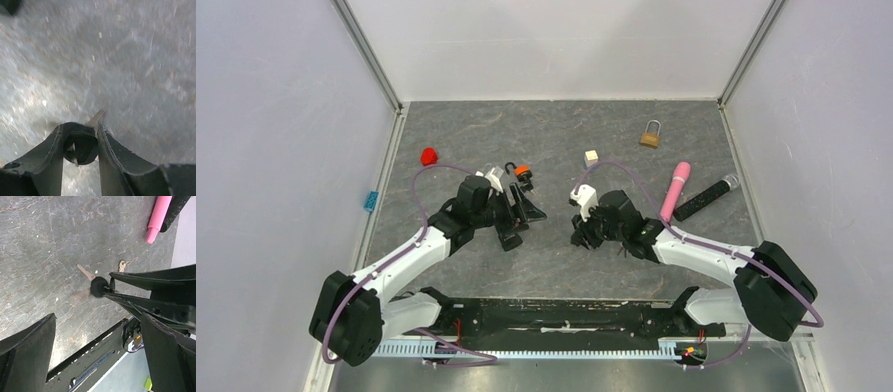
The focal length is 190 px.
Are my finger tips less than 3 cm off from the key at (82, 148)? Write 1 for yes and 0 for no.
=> 1
